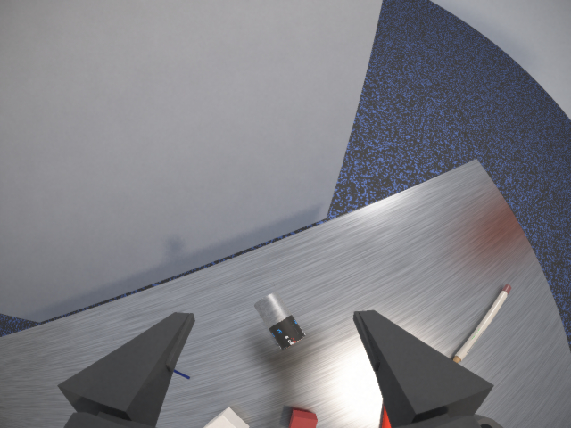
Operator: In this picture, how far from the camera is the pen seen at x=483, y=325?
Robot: 21.6 cm
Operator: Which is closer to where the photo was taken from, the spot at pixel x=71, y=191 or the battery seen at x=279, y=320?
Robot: the battery seen at x=279, y=320
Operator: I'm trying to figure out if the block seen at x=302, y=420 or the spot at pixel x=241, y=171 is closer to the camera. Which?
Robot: the block seen at x=302, y=420
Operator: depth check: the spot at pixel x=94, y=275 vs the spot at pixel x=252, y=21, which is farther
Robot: the spot at pixel x=94, y=275
